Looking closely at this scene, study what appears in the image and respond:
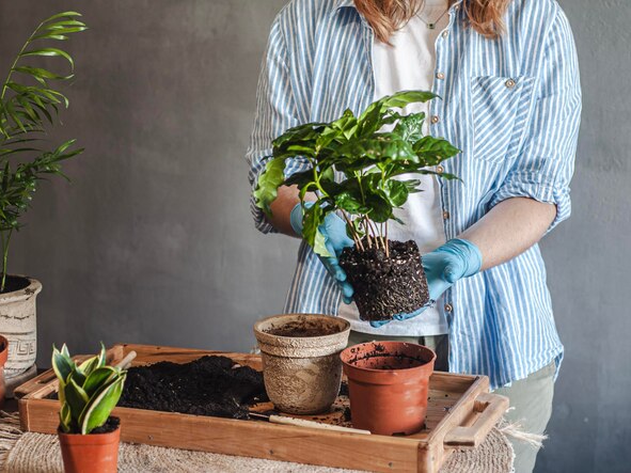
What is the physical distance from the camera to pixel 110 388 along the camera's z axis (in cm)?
108

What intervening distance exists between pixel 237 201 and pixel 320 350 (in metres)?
1.89

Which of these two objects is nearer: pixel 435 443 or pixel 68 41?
pixel 435 443

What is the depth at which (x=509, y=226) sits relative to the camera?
1.64m

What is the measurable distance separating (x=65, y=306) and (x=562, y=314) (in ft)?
6.63

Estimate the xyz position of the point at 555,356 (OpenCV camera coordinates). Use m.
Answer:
(0.51, 0.25, 1.76)

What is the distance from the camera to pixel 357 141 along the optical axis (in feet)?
3.91

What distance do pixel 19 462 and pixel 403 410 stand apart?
0.58 m

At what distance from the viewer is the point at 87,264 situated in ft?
11.3

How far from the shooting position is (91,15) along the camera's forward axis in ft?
10.8

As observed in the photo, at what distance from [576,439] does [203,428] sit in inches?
73.4

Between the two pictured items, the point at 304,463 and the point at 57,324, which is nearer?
the point at 304,463

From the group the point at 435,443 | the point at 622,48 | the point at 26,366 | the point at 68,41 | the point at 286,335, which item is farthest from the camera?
the point at 68,41

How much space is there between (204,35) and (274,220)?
5.03ft

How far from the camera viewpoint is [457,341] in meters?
1.69

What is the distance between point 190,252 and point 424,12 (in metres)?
1.75

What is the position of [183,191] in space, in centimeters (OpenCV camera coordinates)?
(-52, -17, 325)

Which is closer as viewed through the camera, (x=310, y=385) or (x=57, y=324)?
(x=310, y=385)

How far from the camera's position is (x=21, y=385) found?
143 centimetres

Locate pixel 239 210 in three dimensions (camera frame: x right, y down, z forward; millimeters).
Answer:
(-289, -98, 3180)

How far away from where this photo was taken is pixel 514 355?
168 centimetres

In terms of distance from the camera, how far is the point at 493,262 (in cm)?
163

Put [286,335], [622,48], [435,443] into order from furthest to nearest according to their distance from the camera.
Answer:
1. [622,48]
2. [286,335]
3. [435,443]
